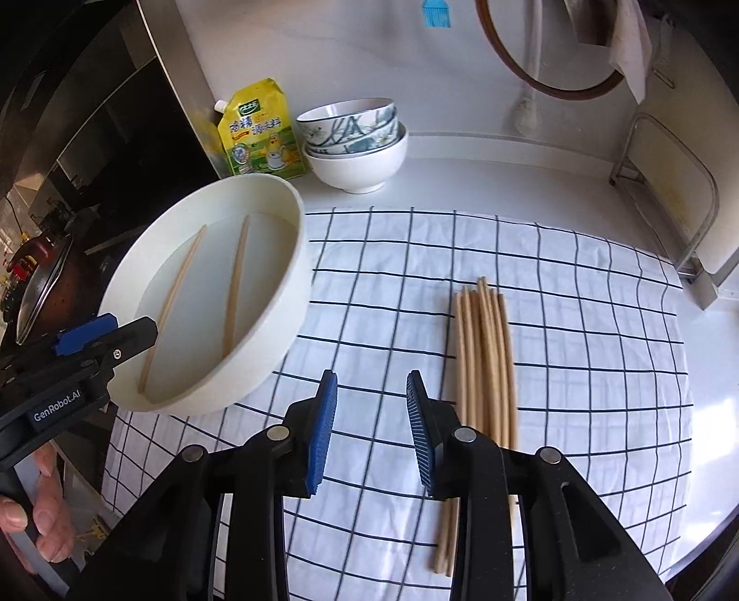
How much larger is the depth of the yellow seasoning pouch seen at 261,134 than that of the round white basin seen at 277,324? (in centimetres) 15.7 centimeters.
I need the actual distance from the yellow seasoning pouch seen at 261,134 to the checked cloth seen at 577,324, not the on-screen one. (in centimetres) 48.9 centimeters.
What's the z-distance of the point at 315,331 from the camera? (in centimetres) 26.1 centimeters.
Which is nearer in depth, the point at 146,231 or the point at 487,396? The point at 487,396.
Can you tell me which is farther away, the point at 165,242 or the point at 345,373? The point at 165,242.
Estimate how far from the lens the checked cloth seen at 577,324 is. (in centimetres) 22.4 centimeters.
Work out how far the point at 463,283 is from the round white basin seen at 277,324. (in centimetres) 17.4 centimeters.
